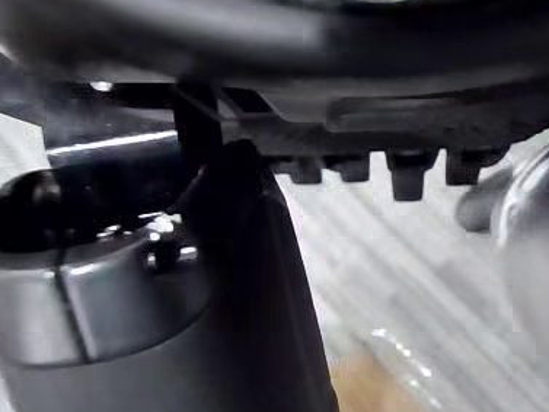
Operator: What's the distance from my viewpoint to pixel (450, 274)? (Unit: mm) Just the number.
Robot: 678
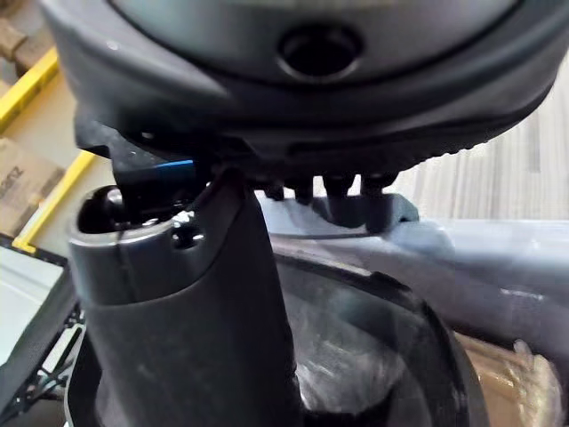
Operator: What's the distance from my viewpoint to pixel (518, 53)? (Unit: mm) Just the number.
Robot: 48
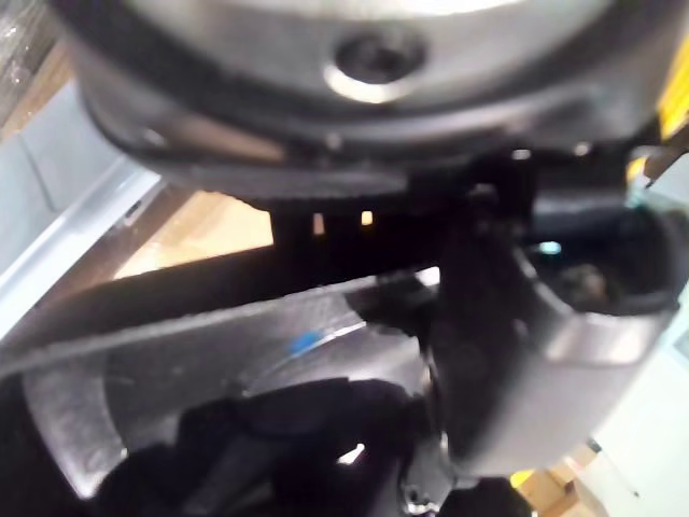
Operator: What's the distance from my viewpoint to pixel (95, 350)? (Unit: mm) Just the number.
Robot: 73
